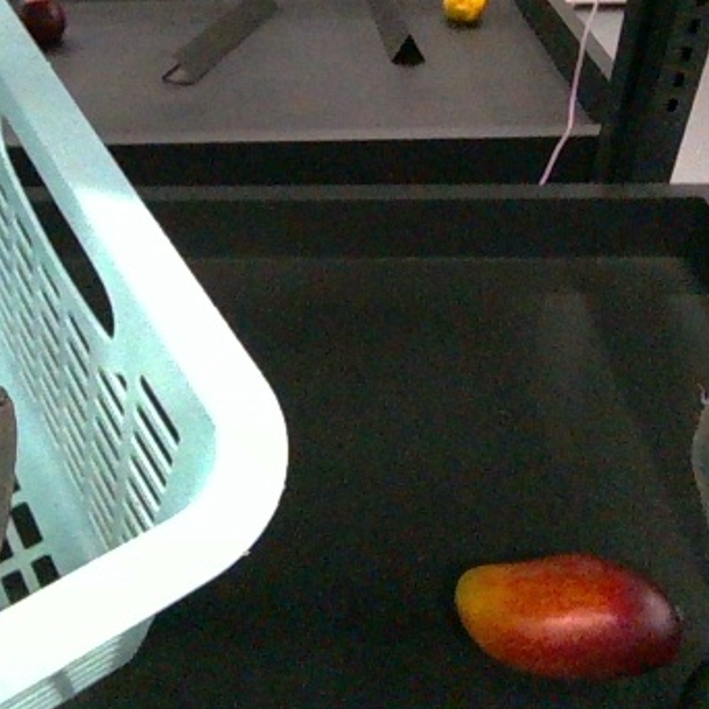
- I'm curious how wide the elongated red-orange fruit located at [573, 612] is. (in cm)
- Around 6.7 cm.
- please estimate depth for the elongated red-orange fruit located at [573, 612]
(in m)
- Around 0.460 m.
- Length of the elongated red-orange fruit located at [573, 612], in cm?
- Around 12.1 cm.
